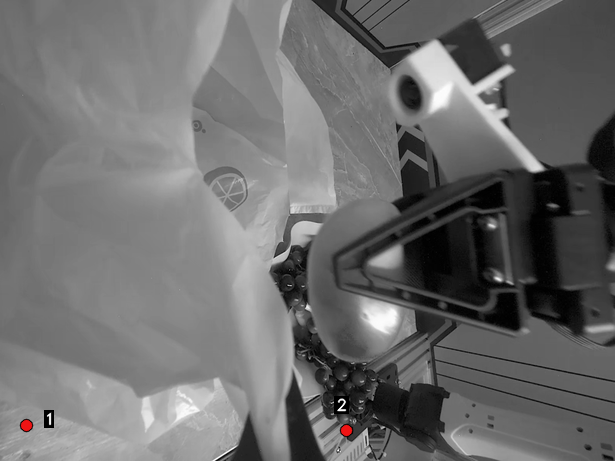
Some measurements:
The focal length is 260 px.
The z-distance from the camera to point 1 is 18.6 cm.
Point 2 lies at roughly 47.9 cm from the camera.
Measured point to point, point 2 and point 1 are 45.4 cm apart.
